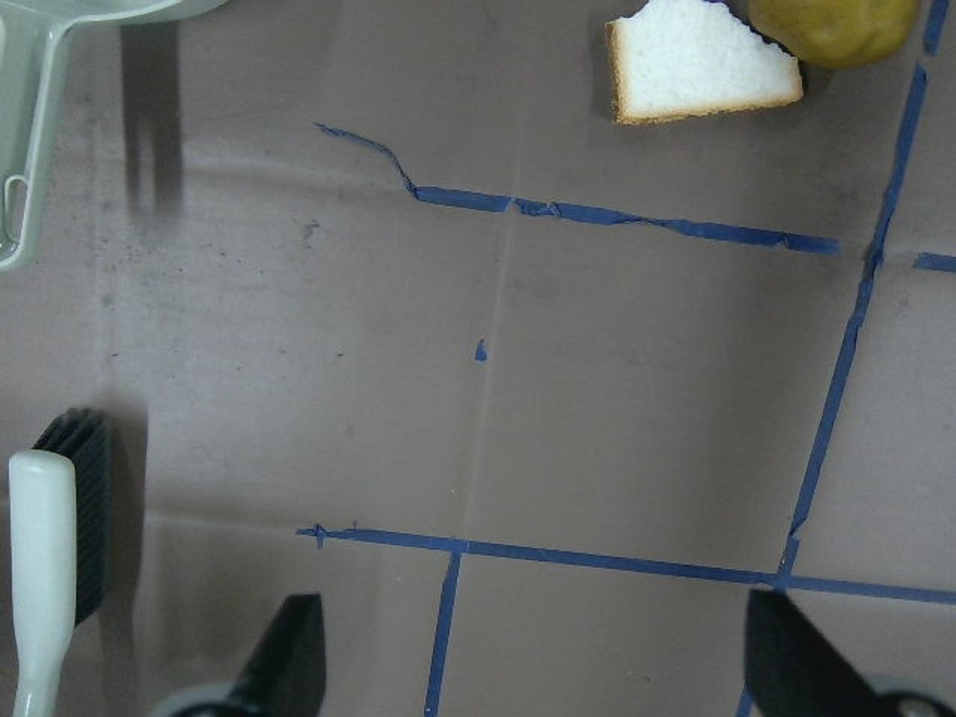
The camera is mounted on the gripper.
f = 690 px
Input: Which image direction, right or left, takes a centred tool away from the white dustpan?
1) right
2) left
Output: 1
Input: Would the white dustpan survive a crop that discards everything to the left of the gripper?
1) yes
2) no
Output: 2
